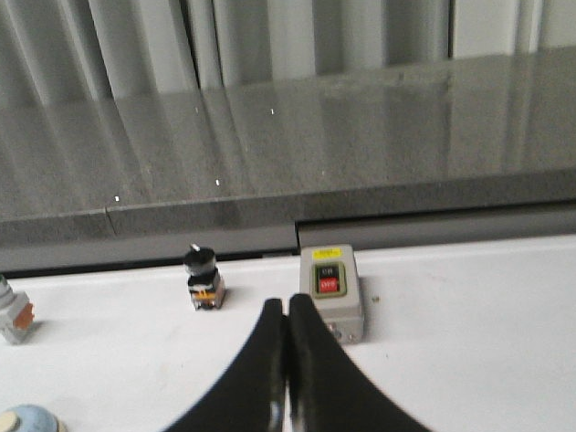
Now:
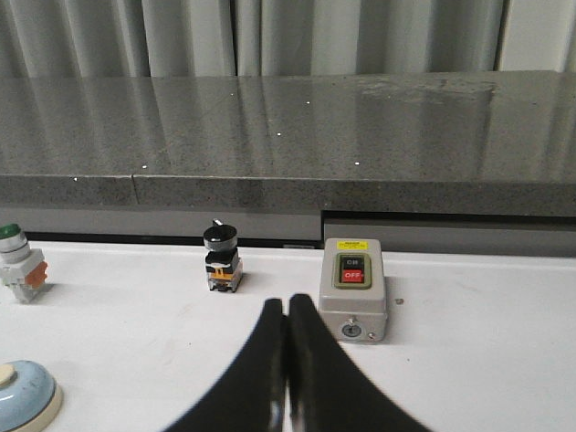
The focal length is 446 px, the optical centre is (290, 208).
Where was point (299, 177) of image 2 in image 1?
[270, 192]
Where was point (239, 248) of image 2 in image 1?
[219, 265]
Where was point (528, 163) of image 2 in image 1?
[482, 154]
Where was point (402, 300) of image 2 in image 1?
[377, 298]
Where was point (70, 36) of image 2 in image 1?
[27, 66]
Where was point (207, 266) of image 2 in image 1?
[190, 289]
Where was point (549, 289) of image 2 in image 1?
[511, 273]
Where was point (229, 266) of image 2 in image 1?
[211, 286]
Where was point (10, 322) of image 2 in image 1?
[4, 367]
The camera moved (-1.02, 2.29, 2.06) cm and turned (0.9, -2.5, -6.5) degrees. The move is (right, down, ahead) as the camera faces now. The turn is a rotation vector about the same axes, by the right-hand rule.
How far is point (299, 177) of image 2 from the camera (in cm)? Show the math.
Same point in image 1: (270, 192)
Lens distortion: small
Without the rotation = (270, 192) rotated by (-0.9, 2.5, 6.5) degrees = (291, 198)
Disparity in y = 198 - 177 = 21 px
Pixels from centre = 198 - 208 = -10 px
Depth = (focal length * move down - pixels from centre * move ahead) / disparity = (446 * 2.29 - (-10) * 2.06) / 21 = (1021.34 - (-20.6)) / 21 = 1041.94 / 21 = 49.6 cm
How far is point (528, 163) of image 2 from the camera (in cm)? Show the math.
Same point in image 1: (482, 154)
Lens distortion: small
Without the rotation = (482, 154) rotated by (-0.9, 2.5, 6.5) degrees = (510, 184)
Disparity in y = 184 - 163 = 21 px
Pixels from centre = 184 - 208 = -24 px
Depth = (focal length * move down - pixels from centre * move ahead) / disparity = (446 * 2.29 - (-24) * 2.06) / 21 = (1021.34 - (-49.44)) / 21 = 1070.78 / 21 = 51.0 cm
